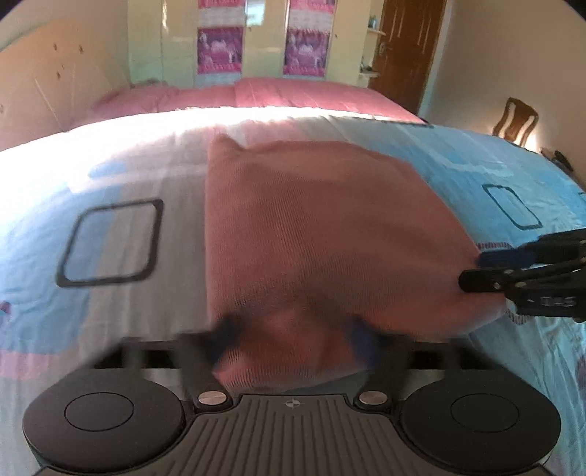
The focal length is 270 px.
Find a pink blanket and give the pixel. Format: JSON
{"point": [256, 95]}

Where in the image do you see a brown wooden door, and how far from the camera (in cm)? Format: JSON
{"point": [407, 48], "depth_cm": 225.9}

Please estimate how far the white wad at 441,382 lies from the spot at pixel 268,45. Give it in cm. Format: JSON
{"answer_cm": null}

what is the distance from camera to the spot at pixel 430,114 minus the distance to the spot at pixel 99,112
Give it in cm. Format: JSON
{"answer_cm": 177.7}

